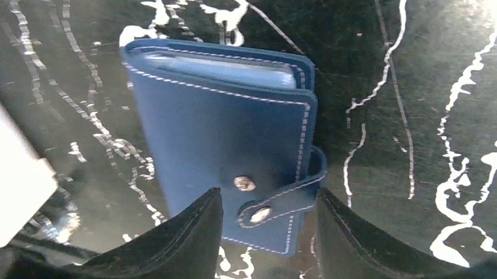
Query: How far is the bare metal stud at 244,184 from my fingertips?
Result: 11 millimeters
